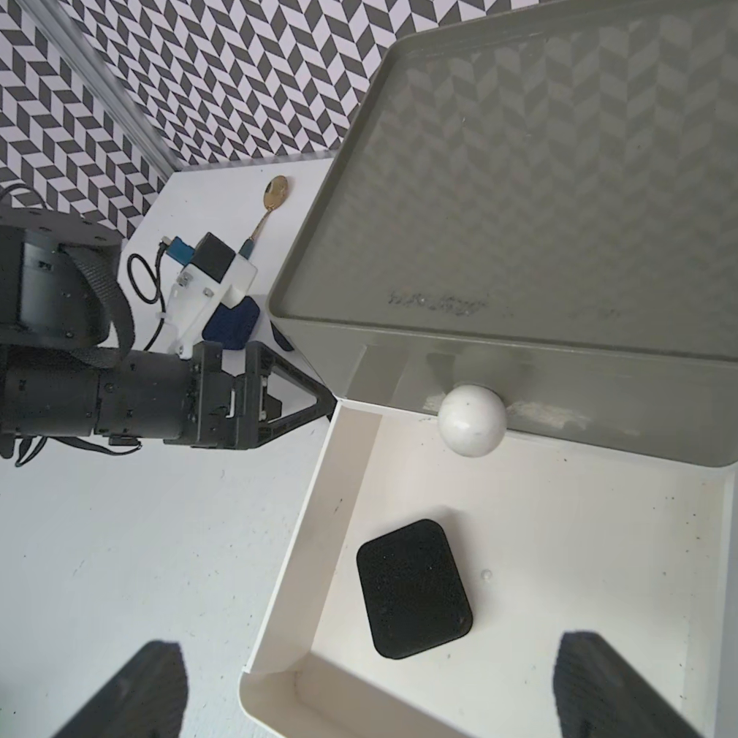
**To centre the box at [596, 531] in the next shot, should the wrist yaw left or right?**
Right.

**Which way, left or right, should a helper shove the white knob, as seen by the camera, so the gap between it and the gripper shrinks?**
Left.

